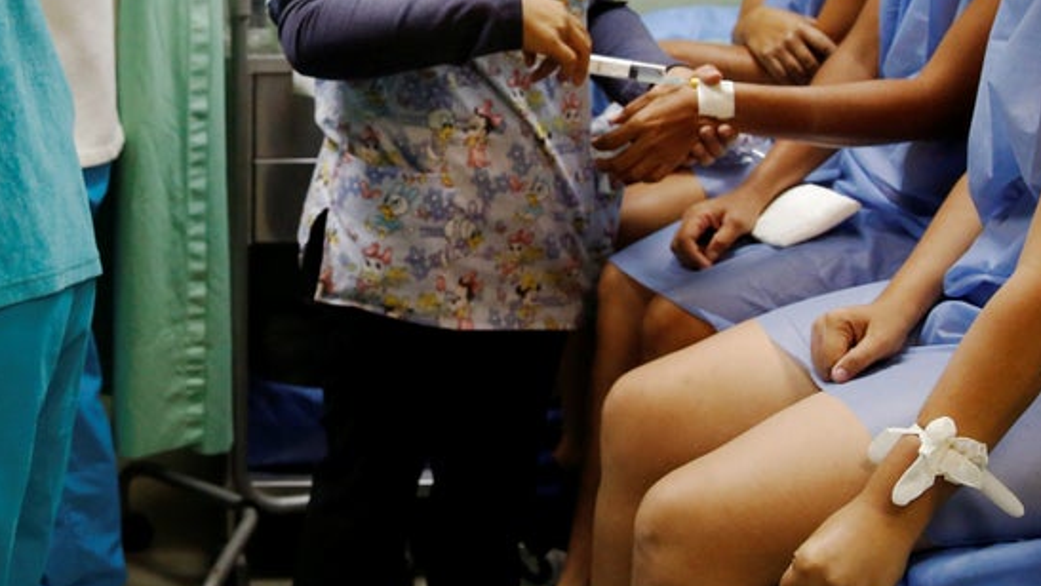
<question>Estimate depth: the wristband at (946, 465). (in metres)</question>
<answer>1.68</answer>
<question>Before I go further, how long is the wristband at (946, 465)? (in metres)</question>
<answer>0.14</answer>
